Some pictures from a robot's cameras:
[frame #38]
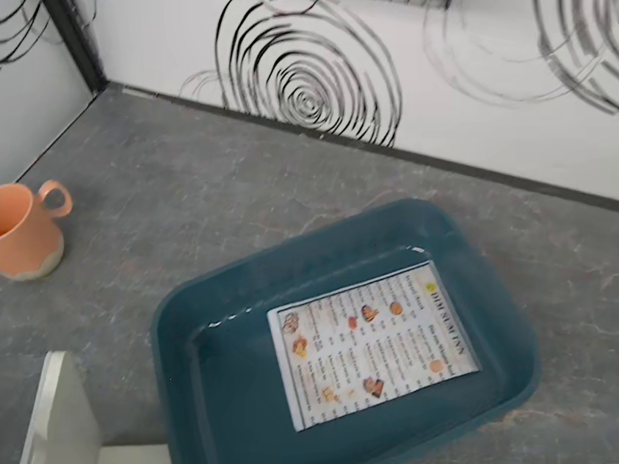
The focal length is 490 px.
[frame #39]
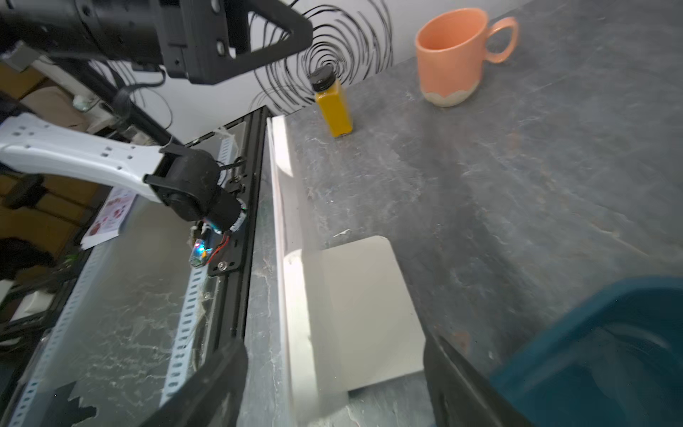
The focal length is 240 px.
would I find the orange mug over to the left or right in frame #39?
right

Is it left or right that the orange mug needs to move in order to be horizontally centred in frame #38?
right

